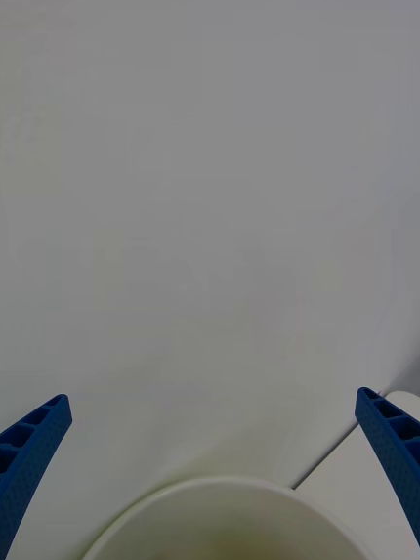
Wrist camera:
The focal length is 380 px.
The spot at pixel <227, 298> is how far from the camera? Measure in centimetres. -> about 24.9 centimetres
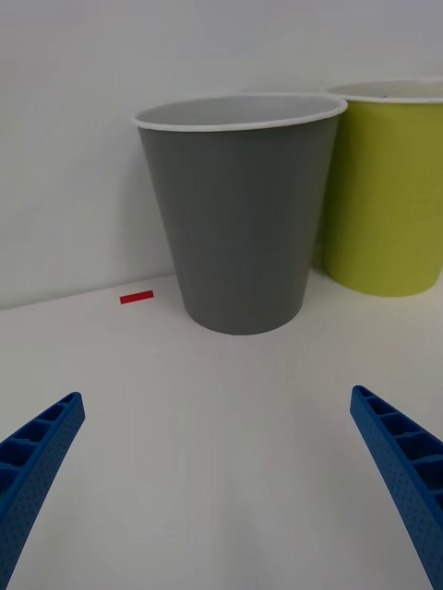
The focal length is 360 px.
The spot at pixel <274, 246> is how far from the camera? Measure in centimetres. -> about 35.0 centimetres
